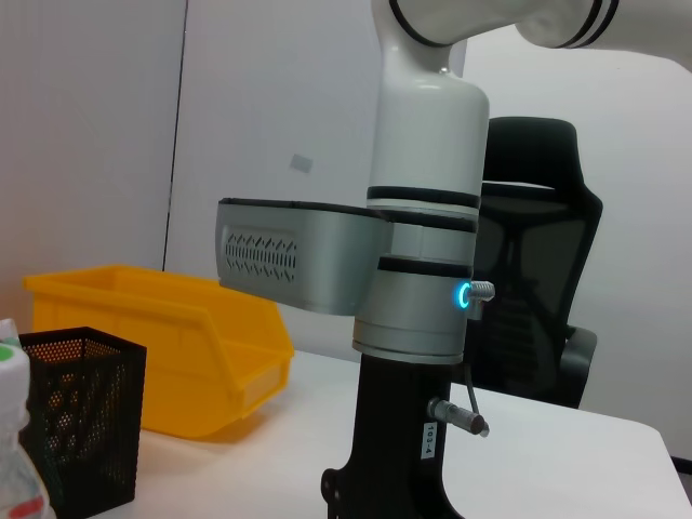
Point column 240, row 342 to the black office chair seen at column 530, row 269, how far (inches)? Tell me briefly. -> About 53.5 in, straight-line.
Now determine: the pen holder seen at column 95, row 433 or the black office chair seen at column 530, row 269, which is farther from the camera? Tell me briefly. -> The black office chair, I'd say.
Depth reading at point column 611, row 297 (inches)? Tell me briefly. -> Roughly 101.7 in from the viewpoint.
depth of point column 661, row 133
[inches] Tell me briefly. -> Depth: 96.1 in.
